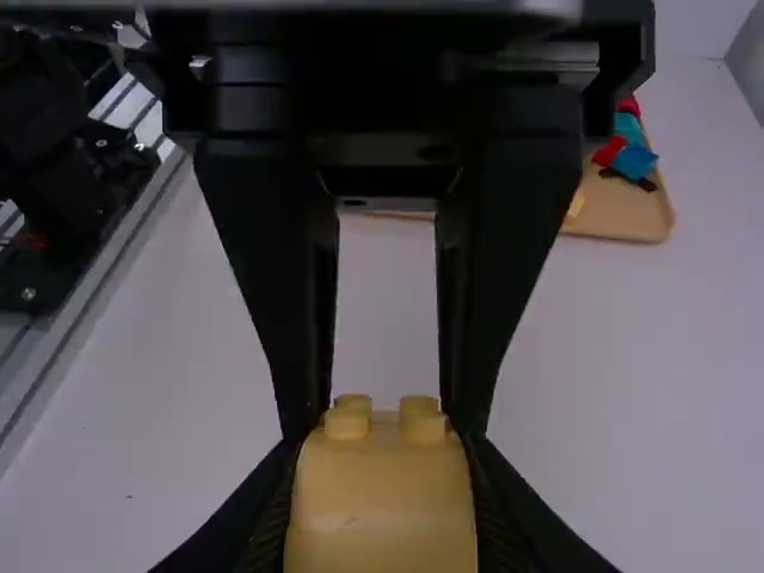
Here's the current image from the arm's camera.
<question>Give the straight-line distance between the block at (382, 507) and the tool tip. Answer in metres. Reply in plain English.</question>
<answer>Straight-line range from the fingertips to the block at (382, 507): 0.017 m.</answer>
